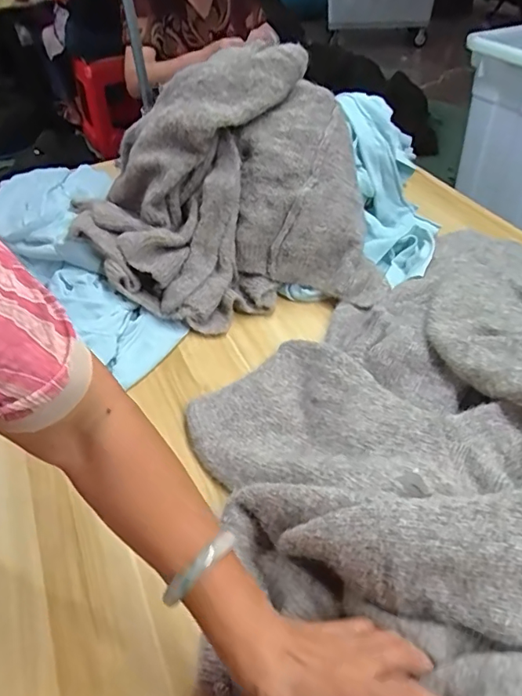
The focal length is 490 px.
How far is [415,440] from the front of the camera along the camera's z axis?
52.0 cm

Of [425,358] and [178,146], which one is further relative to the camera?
[178,146]

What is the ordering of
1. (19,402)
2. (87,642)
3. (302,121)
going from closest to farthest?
(19,402) < (87,642) < (302,121)

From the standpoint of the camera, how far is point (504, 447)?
0.48 m

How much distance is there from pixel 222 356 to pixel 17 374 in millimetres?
442

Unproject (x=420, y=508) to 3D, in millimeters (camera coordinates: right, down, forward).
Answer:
(131, 132, 406)

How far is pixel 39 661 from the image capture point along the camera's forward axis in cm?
46.1

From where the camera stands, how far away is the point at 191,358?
724mm

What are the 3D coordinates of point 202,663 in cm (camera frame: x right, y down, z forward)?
(-5.1, 27.6, 43.3)

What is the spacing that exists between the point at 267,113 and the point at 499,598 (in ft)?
2.32

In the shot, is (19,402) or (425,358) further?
(425,358)

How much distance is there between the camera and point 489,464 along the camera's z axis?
470 millimetres

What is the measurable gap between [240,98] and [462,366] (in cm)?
49.9

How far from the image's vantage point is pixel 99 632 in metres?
0.47

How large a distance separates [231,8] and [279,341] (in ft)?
3.46

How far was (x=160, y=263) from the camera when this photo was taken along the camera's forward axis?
29.93 inches

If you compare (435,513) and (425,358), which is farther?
(425,358)

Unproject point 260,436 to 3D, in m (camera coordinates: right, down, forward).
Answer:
(0.000, 0.108, 0.606)

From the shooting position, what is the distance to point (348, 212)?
30.58 inches

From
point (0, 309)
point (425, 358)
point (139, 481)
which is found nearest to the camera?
point (0, 309)

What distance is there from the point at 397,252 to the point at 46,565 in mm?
684

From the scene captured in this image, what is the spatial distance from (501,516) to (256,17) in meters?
1.41

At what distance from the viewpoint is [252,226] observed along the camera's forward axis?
76.6 centimetres
